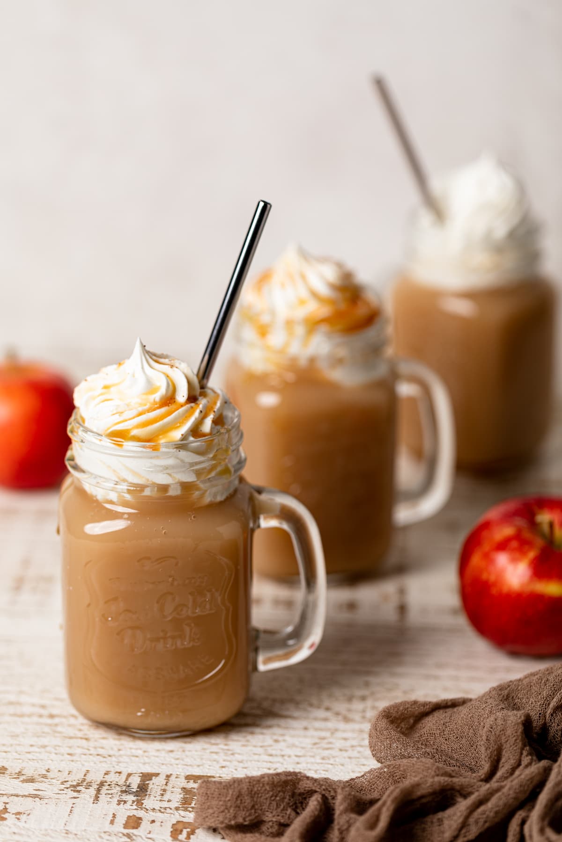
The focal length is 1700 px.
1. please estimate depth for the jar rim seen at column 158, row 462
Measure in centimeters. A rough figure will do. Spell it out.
Seventy centimetres
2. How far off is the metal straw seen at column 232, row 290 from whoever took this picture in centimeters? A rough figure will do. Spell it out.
Seventy-two centimetres
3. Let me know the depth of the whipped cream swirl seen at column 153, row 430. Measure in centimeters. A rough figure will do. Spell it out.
Sixty-nine centimetres
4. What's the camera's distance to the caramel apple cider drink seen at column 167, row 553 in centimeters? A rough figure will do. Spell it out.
Seventy centimetres
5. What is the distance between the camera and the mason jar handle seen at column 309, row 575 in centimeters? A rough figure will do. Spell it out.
Seventy-six centimetres
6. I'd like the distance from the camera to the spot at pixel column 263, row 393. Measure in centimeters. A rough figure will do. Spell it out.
Eighty-four centimetres
